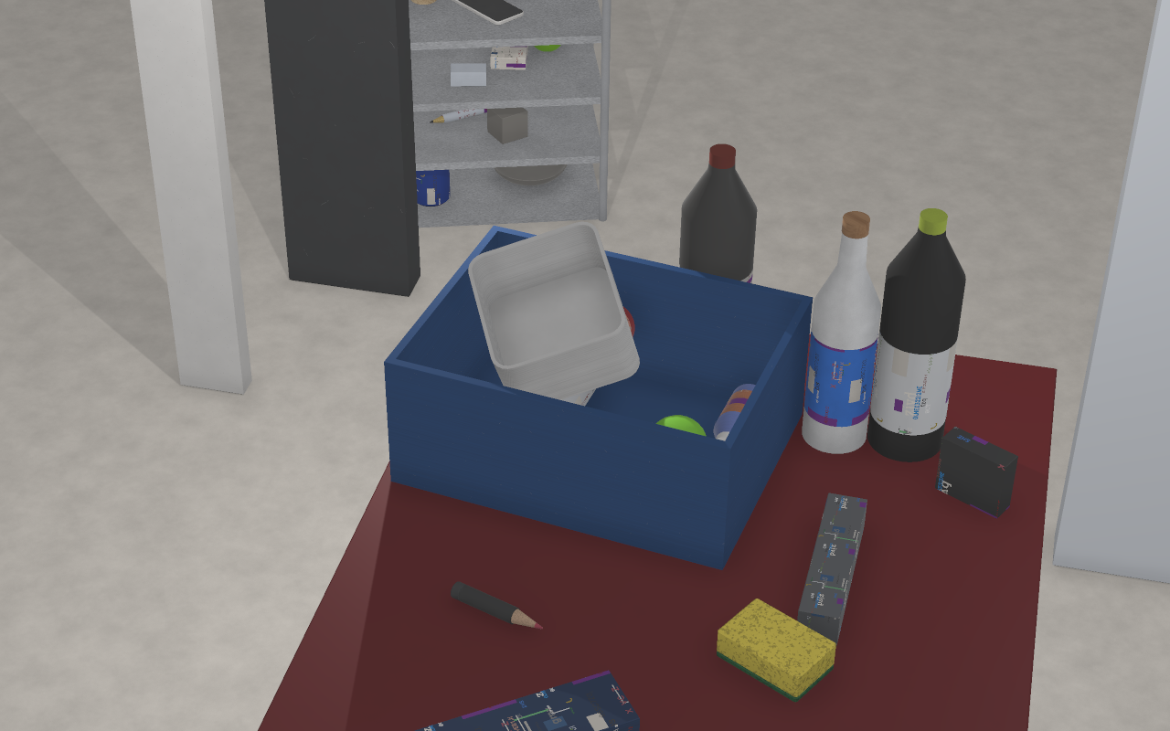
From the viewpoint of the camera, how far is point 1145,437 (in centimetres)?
323.0

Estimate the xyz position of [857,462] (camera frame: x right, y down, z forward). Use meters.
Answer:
(0.317, 0.113, 2.407)

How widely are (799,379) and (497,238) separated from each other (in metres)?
0.400

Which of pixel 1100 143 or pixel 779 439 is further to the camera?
pixel 1100 143

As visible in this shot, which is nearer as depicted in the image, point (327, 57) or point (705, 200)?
point (705, 200)

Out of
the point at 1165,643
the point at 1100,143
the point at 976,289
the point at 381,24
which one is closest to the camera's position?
the point at 1165,643

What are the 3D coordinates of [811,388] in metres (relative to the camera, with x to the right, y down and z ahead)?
(0.261, 0.027, 2.390)

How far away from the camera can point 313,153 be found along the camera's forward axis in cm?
388.1

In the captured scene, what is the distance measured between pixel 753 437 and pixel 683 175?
7.263ft

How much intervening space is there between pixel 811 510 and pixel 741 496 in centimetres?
11.6

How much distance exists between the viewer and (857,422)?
2400 mm

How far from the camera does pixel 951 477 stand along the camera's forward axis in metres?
2.344

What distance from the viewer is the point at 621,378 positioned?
7.597 feet

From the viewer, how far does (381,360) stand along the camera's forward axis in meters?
3.864

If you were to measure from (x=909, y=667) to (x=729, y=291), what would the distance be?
508mm

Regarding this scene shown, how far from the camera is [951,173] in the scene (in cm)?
443.0

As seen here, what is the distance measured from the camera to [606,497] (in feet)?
7.411
